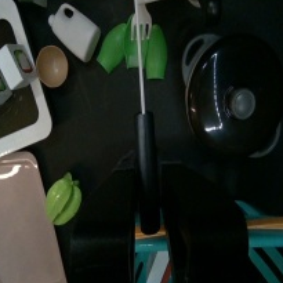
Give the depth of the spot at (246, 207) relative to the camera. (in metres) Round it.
0.31 metres.
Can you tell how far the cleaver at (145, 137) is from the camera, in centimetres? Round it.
11 centimetres.
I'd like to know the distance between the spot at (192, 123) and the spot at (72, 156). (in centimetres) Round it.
19 centimetres.
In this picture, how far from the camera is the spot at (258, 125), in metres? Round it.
0.25 metres.
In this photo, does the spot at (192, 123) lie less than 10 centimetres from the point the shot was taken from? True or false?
False.
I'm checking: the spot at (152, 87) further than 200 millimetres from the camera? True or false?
True.
